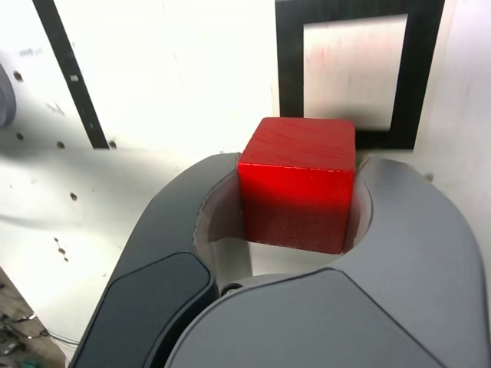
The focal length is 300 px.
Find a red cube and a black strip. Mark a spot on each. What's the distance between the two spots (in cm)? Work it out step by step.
Red cube: at (311, 182), depth ≈ 10.1 cm
Black strip: at (65, 57), depth ≈ 25.2 cm
Offset across the image ≈ 20.4 cm
Depth offset = 25.2 - 10.1 = 15.1 cm
Straight-line distance = √(offset across the image² + depth offset²) = √(20.4² + 15.1²) = 25.4 cm
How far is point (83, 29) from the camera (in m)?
0.235
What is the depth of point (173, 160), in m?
0.281
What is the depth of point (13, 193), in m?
0.374
